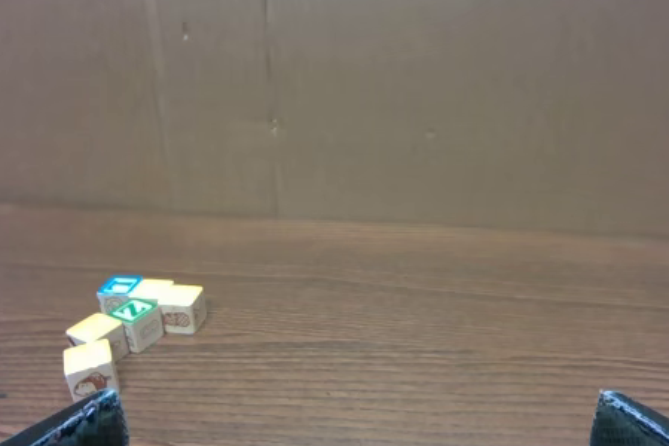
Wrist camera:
**Which side of the fingers is the numbered block located at [86, 363] on, and how far over? Reply in plain English.**
In the left-right direction, the numbered block located at [86, 363] is displaced from the claw by 18.9 cm left.

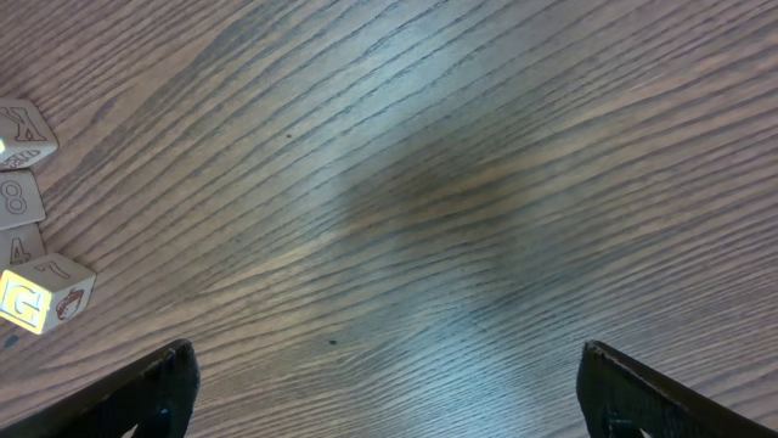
**Which side of the fingers is the top block located at [28, 140] on, and how far over? Reply in plain English.**
In the left-right direction, the top block located at [28, 140] is displaced from the claw by 19.1 cm left.

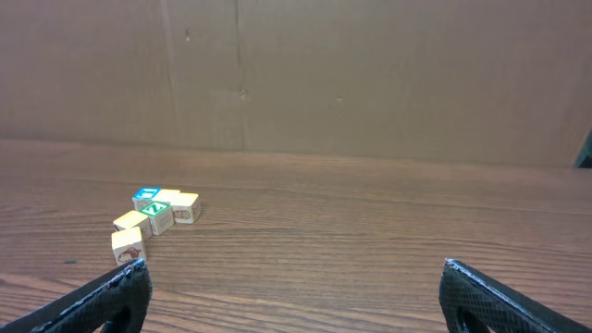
**Which side of the fingers is the pale block located at [134, 218] on, and how far over? Reply in plain English.**
In the left-right direction, the pale block located at [134, 218] is displaced from the claw by 20.0 cm left.

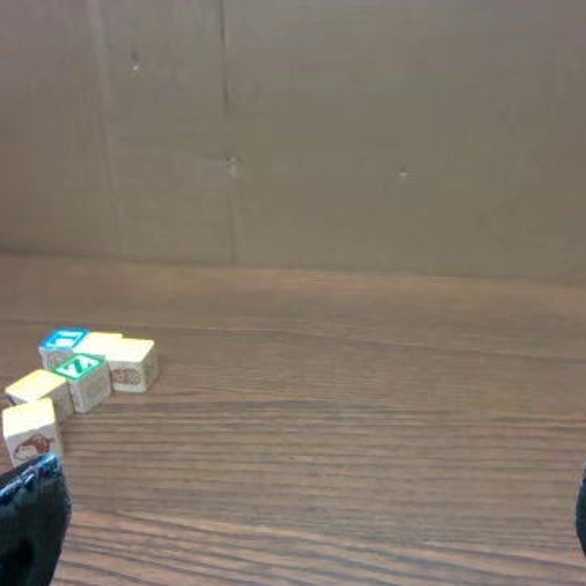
**Which side of the fingers is the numbered block located at [28, 420] on, and how far over? Reply in plain English.**
In the left-right direction, the numbered block located at [28, 420] is displaced from the claw by 18.8 cm left.

